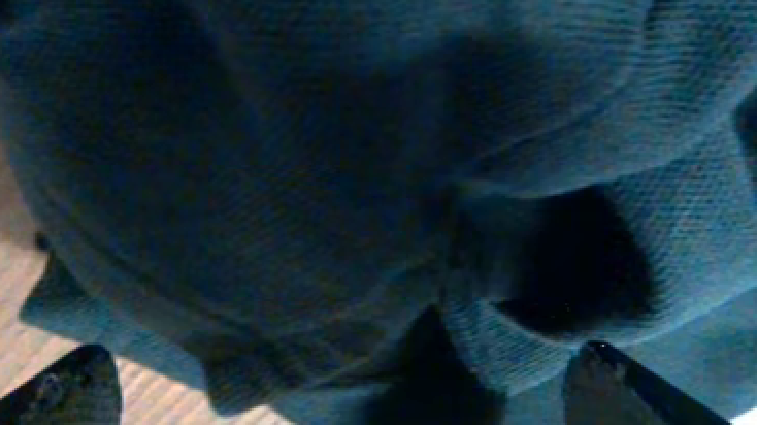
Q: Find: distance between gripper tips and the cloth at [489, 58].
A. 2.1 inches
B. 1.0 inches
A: A. 2.1 inches
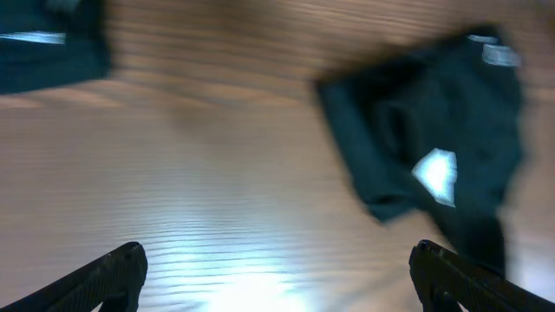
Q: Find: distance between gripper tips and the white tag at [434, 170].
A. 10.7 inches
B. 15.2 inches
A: A. 10.7 inches
